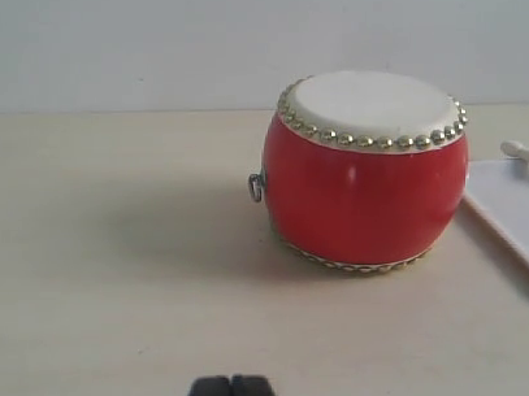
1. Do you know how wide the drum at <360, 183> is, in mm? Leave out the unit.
134
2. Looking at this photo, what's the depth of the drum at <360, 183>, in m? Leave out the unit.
0.387
